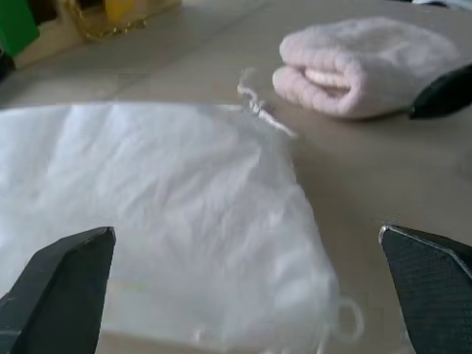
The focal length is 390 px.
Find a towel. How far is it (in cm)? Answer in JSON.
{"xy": [364, 67], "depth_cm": 29.1}
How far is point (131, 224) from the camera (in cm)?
18.3
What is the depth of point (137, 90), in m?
0.356
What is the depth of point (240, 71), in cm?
38.5
